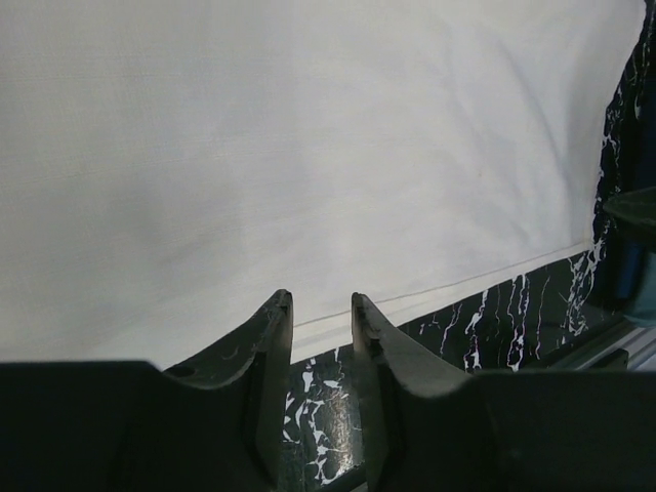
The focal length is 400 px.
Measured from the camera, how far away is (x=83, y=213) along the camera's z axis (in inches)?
6.78

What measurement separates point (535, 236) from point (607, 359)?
248mm

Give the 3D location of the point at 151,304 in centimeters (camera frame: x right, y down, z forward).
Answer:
(-8.7, 2.7, 19.5)

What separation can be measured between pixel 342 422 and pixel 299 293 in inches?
4.18

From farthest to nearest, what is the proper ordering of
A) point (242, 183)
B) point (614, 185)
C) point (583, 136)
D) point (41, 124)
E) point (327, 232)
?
point (614, 185)
point (583, 136)
point (327, 232)
point (242, 183)
point (41, 124)

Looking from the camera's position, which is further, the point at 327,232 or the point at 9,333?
the point at 327,232

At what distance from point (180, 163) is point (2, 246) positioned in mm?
79

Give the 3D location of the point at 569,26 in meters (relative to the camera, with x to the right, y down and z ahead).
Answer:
(0.199, -0.186, 0.328)

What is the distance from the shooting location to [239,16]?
0.19m

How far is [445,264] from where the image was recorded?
30.3 cm

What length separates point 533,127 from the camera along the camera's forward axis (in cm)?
32.8

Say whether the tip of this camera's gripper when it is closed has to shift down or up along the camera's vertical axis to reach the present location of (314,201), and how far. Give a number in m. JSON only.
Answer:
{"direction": "up", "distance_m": 0.047}

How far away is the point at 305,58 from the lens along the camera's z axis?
0.697ft

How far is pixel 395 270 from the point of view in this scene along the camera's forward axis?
27.6 centimetres

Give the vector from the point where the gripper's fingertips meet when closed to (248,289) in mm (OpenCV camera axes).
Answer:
(-43, 3, 72)

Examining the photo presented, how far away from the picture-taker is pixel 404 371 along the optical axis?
0.252ft

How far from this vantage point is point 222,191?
0.665ft

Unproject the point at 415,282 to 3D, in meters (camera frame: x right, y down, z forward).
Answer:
(0.062, 0.024, 0.289)

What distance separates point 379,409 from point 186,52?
0.585ft

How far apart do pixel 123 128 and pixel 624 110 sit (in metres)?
0.46

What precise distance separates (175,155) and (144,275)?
5.9 cm

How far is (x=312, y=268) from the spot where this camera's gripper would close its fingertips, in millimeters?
91

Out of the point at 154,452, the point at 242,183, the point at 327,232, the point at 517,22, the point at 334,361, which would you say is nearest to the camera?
the point at 154,452

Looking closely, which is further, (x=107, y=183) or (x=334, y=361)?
(x=334, y=361)

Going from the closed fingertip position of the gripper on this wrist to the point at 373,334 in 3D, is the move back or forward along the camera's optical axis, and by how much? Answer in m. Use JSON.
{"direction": "back", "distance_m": 0.049}

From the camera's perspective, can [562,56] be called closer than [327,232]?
No

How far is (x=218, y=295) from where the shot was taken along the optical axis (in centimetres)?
21.2
